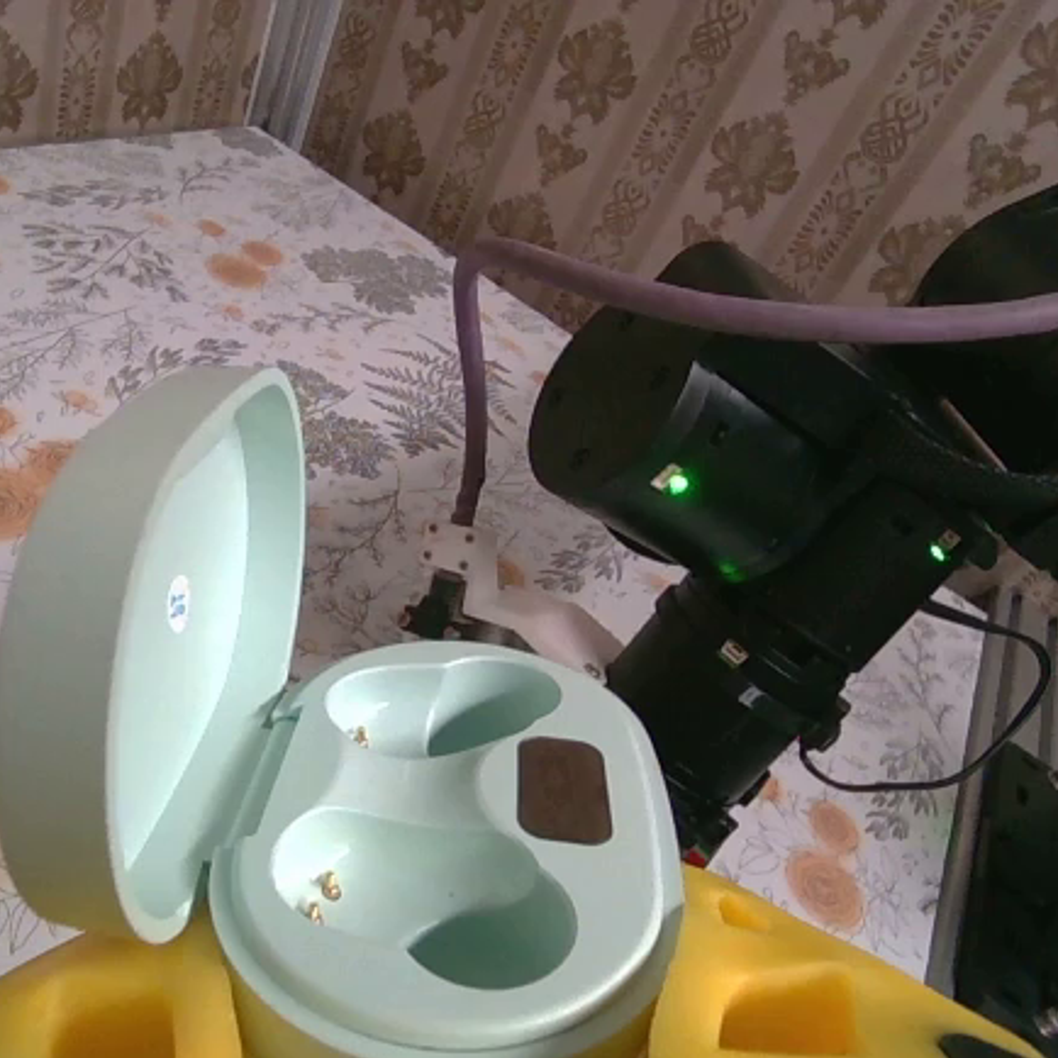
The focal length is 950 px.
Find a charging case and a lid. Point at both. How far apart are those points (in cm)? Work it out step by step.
Charging case: at (425, 839), depth ≈ 8.1 cm
Lid: at (110, 647), depth ≈ 5.7 cm
Difference in the image plane ≈ 2.6 cm
Depth difference = 8.1 - 5.7 = 2.4 cm
Straight-line distance = √(difference in the image plane² + depth difference²) = √(2.6² + 2.4²) = 3.5 cm
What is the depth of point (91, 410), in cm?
47.0
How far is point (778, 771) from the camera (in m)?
0.466
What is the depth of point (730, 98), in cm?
67.5
